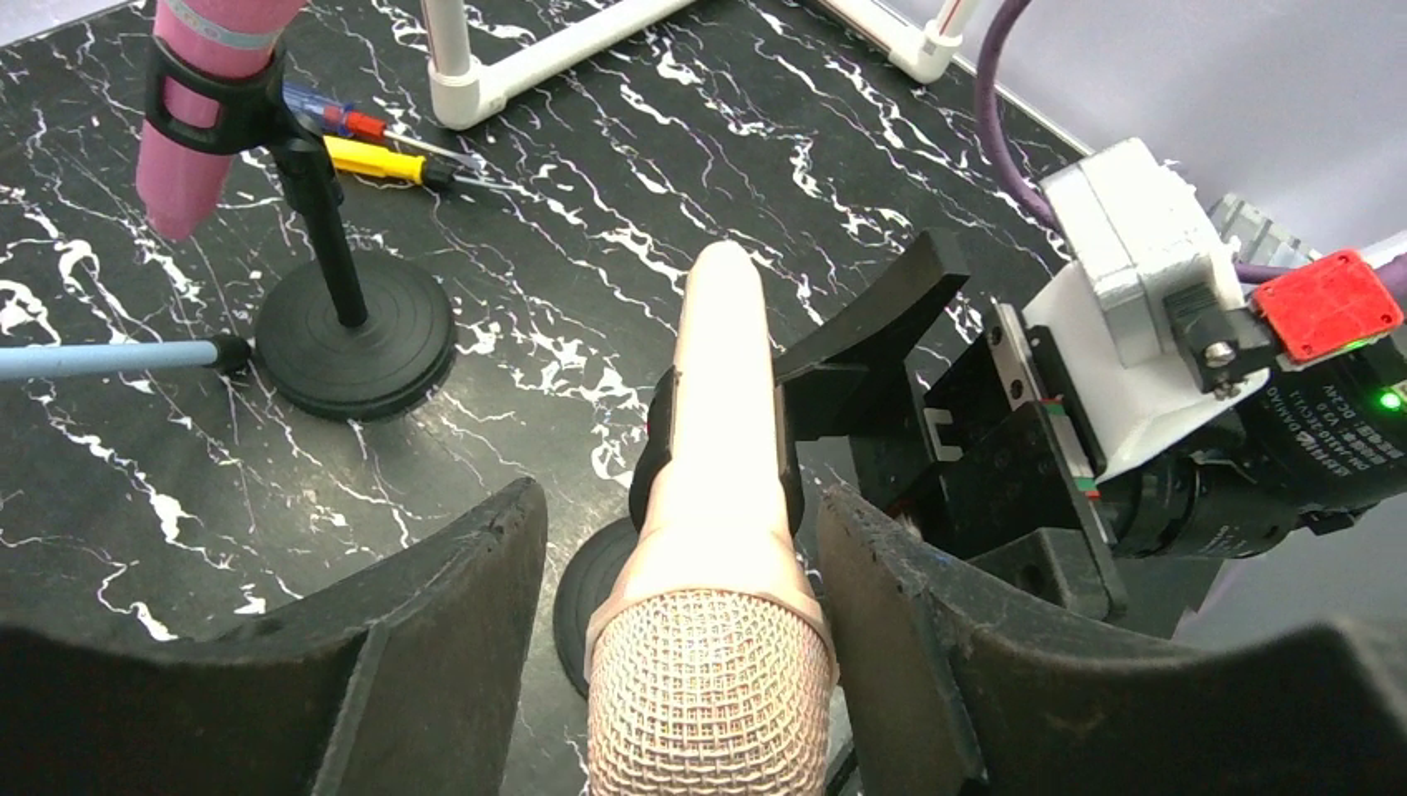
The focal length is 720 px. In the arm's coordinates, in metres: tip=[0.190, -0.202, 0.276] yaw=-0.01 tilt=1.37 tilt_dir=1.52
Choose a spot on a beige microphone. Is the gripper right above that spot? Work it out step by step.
Beige microphone: pixel (710, 655)
Spot straight below the gripper: (679, 490)
Error right in the image ≈ -0.003 m
Error up in the image ≈ -0.038 m
Image right, in the arm's axes = (cos(yaw), sin(yaw)) = (cos(-0.01), sin(-0.01)) = (1.000, -0.010)
Image up, in the arm's axes = (-sin(yaw), cos(yaw)) = (0.010, 1.000)
Move = error right * image right + error up * image up = -0.003 * (1.000, -0.010) + (-0.038) * (0.010, 1.000) = (-0.003, -0.038) m
New position = tip + move = (0.190, -0.202) + (-0.003, -0.038) = (0.187, -0.240) m
Distance to move = sqrt((-0.003)^2 + (-0.038)^2) = 0.038 m
Lined up (within 0.02 m)? 0.038 >= 0.02, so no
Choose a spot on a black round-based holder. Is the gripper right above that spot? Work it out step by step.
Black round-based holder: pixel (354, 330)
Spot straight below the gripper: (679, 490)
Error right in the image ≈ -0.148 m
Error up in the image ≈ 0.178 m
Image right, in the arm's axes = (cos(yaw), sin(yaw)) = (cos(-0.01), sin(-0.01)) = (1.000, -0.010)
Image up, in the arm's axes = (-sin(yaw), cos(yaw)) = (0.010, 1.000)
Move = error right * image right + error up * image up = -0.148 * (1.000, -0.010) + 0.178 * (0.010, 1.000) = (-0.146, 0.179) m
New position = tip + move = (0.190, -0.202) + (-0.146, 0.179) = (0.044, -0.023) m
Distance to move = sqrt((-0.146)^2 + 0.179^2) = 0.231 m
Lined up (within 0.02 m)? 0.231 >= 0.02, so no
